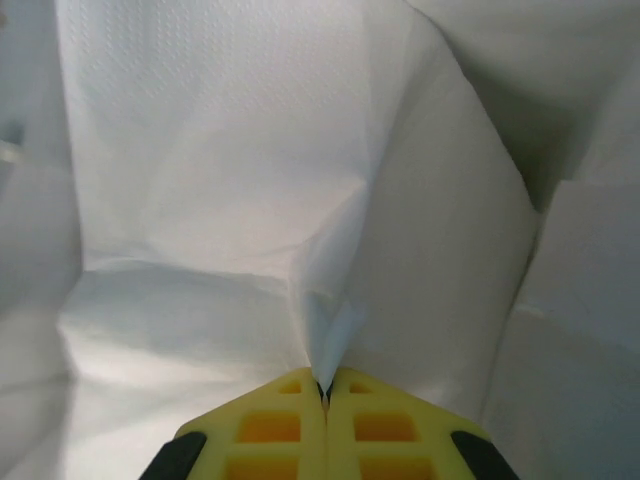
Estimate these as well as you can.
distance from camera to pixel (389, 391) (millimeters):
77
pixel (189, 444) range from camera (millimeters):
60
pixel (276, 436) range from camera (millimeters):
73
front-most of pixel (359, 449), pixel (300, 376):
pixel (359, 449)
